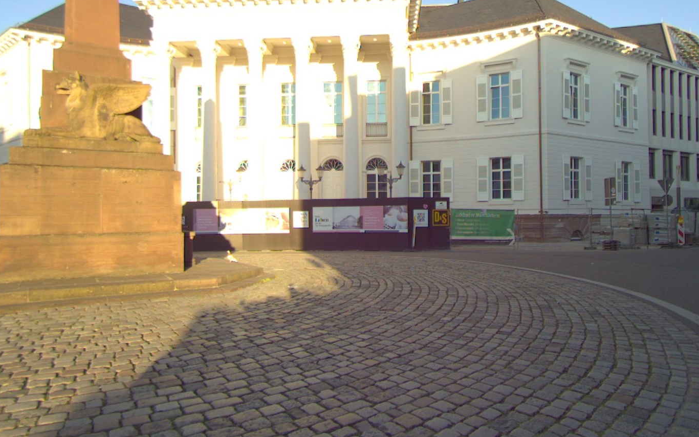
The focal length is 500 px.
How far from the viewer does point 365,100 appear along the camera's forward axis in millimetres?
34340

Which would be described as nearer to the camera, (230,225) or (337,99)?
(230,225)

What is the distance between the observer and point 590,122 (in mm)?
33324

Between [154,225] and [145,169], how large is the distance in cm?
100

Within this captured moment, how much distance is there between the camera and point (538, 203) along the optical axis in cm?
3112

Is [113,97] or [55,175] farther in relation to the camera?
[113,97]

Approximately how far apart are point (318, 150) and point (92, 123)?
84.0 ft

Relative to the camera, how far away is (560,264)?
45.3 ft

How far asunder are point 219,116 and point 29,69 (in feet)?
39.6

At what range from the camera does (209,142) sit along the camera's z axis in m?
31.2

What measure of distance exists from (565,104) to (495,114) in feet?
14.0

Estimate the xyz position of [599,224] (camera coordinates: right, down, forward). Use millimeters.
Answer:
(14431, 349, 29051)

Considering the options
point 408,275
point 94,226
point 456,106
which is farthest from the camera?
point 456,106

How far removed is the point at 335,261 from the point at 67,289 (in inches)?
273

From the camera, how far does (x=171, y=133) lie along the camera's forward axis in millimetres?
35692

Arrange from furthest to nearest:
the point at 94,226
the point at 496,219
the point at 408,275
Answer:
the point at 496,219 > the point at 408,275 > the point at 94,226

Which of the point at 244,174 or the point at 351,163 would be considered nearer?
the point at 351,163

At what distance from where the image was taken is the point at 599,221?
29.1 metres

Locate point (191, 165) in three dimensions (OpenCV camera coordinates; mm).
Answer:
(-10961, -3543, 34970)

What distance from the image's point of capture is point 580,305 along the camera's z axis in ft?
25.4

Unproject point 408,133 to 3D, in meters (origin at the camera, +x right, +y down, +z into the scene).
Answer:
(4.05, -5.61, 34.46)

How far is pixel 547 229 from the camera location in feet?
102

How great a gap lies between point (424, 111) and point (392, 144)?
9.47 m
